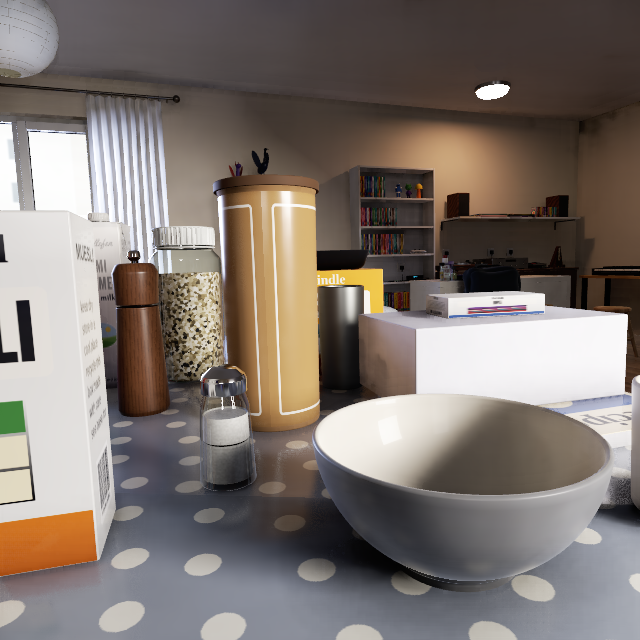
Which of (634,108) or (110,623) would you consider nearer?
(110,623)

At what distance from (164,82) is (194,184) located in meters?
0.82

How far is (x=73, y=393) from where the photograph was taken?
0.26 m

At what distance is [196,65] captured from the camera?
11.830ft

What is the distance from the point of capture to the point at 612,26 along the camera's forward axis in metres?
3.19

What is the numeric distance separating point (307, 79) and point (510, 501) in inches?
168.10

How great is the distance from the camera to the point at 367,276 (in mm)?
689

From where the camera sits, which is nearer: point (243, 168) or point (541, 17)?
point (541, 17)

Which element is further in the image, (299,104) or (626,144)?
(626,144)

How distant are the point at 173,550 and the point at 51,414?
102 millimetres

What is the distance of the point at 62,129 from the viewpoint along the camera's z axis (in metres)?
3.80

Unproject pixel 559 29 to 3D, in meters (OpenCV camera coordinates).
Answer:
(1.580, -1.917, 3.205)

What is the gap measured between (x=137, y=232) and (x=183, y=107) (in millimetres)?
1123

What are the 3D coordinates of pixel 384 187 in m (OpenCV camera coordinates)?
(0.595, -1.222, 4.480)

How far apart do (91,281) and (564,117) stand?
19.890 ft

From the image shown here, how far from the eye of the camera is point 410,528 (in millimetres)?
199

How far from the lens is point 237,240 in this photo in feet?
1.47

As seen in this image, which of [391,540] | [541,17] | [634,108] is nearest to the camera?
[391,540]

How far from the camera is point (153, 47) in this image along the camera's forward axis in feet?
10.80

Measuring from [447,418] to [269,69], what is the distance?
3.96 metres

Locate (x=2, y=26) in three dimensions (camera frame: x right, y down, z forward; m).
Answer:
(-1.495, -1.382, 2.287)

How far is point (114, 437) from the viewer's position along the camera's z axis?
1.522ft

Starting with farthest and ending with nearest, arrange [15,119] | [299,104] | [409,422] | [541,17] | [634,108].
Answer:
[634,108] > [299,104] > [15,119] > [541,17] > [409,422]
